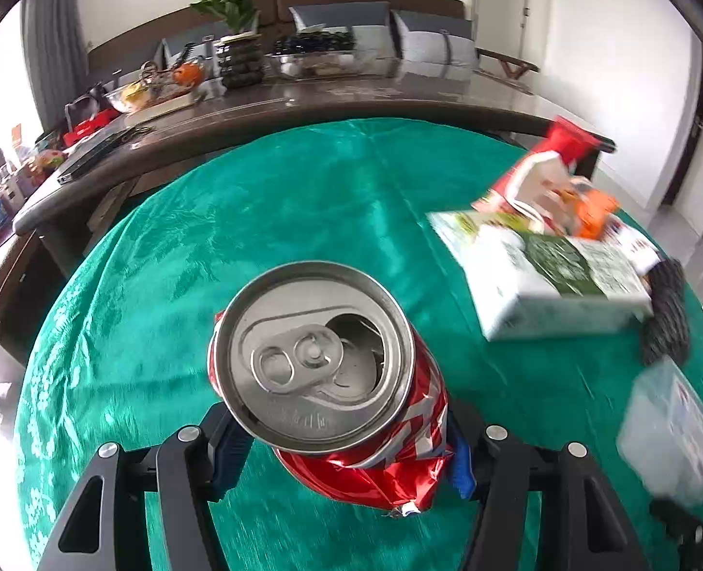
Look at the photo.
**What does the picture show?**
A gripper is holding a crushed red drink can above a table with a green cover.

**Pixel [390, 98] is it farther from camera than the crushed red soda can at pixel [311, 353]?**
Yes.

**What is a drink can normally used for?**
It holds a beverage for someone to drink.

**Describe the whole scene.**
A black gripper holds an opened, crushed red can over a round table with a green cover. On the right of the table are a white and green box, some colourful wrappers, a dark bundle and a translucent container. Behind it is a dark table with a plant and bowls on it, and a brown sofa with grey and white cushions.

**Depth reading at the green tablecloth at pixel [296, 213]?**
0.213 m from the camera.

